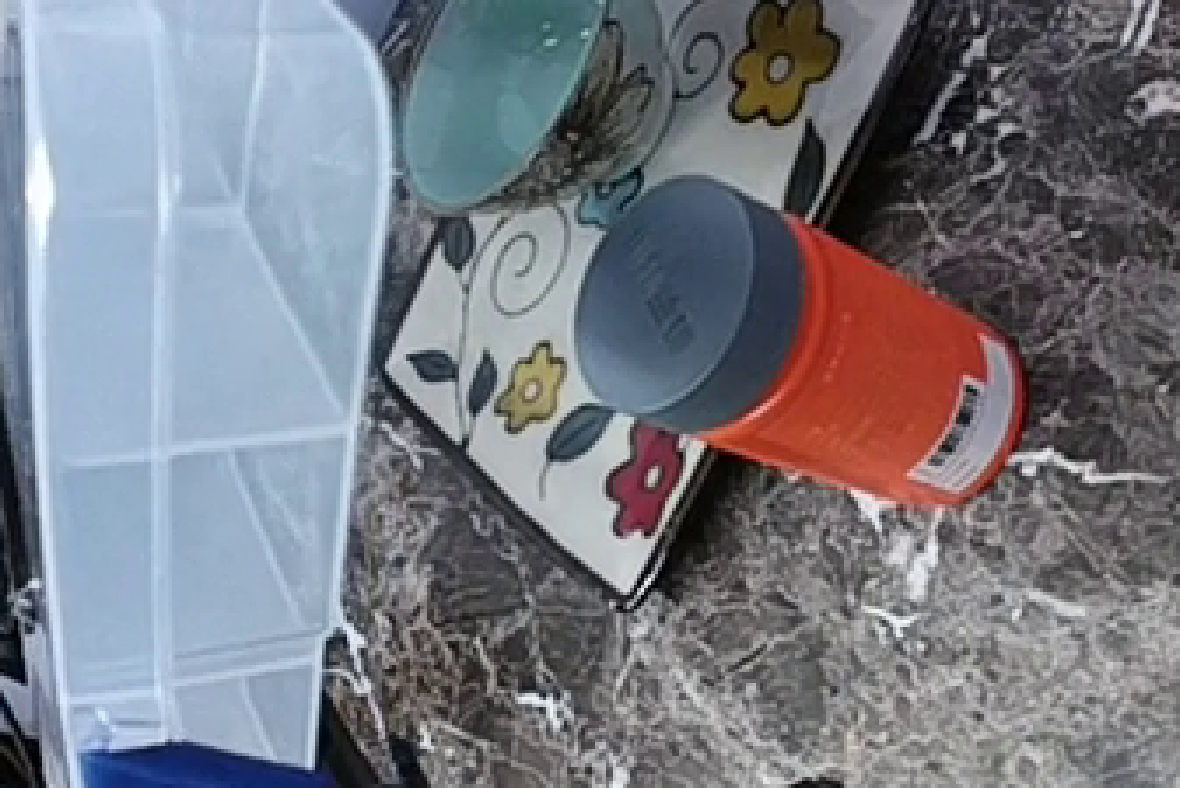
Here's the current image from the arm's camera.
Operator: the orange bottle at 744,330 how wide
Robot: 4.8 cm wide.
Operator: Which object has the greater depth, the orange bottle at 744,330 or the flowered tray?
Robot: The flowered tray, I'd say.
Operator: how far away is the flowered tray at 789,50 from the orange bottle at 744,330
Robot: About 18.5 cm.
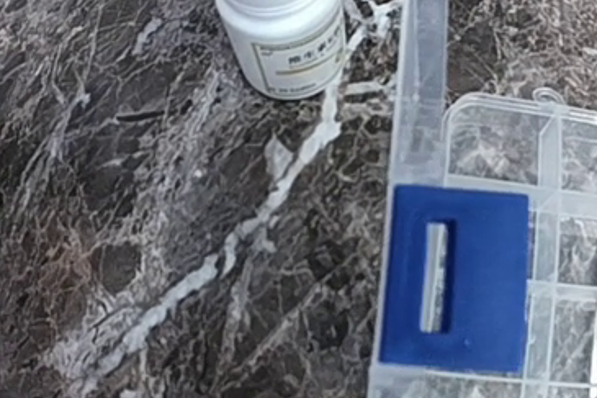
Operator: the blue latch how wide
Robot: 1.9 cm wide.
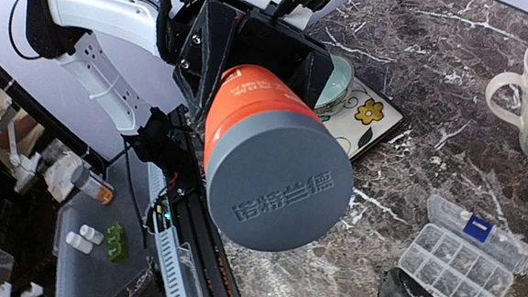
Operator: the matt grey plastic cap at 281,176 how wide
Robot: 5.0 cm wide.
